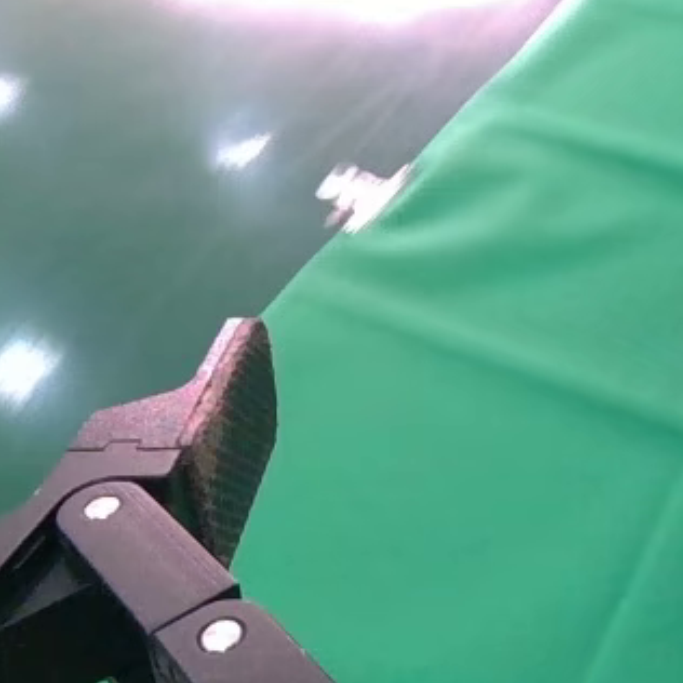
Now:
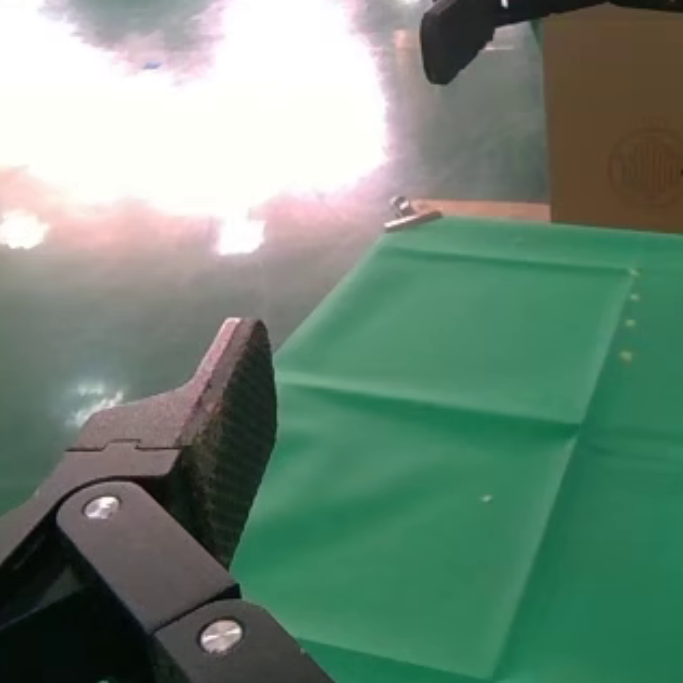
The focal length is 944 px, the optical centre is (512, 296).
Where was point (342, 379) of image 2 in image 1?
[549, 120]
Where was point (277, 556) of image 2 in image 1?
[485, 279]
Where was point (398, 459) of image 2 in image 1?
[610, 208]
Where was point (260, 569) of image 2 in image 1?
[467, 294]
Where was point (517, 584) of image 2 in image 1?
out of view
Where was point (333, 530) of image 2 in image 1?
[541, 267]
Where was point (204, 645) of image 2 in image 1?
on the gripper
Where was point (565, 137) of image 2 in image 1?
out of view
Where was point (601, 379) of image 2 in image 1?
out of view
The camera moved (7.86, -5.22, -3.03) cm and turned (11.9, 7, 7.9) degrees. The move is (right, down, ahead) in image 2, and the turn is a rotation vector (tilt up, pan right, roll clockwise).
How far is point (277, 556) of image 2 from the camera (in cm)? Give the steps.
In image 1: (485, 279)
Lens distortion: small
Without the rotation = (485, 279) rotated by (-11.9, -7, -7.9) degrees = (379, 490)
Shift in x = 379 - 277 = 102 px
Pixels from centre = 379 - 512 = -133 px
Depth = (focal length × move right - pixels from centre × move ahead) / shift = (944 × 7.86 - (-133) × (-3.03)) / 102 = (7419.84 - 402.99) / 102 = 7016.85 / 102 = 68.8 cm
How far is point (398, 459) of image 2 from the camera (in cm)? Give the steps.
In image 1: (610, 208)
Lens distortion: small
Without the rotation = (610, 208) rotated by (-11.9, -7, -7.9) degrees = (495, 400)
Shift in x = 495 - 398 = 97 px
Pixels from centre = 495 - 512 = -17 px
Depth = (focal length × move right - pixels from centre × move ahead) / shift = (944 × 7.86 - (-17) × (-3.03)) / 97 = (7419.84 - 51.51) / 97 = 7368.33 / 97 = 76.0 cm
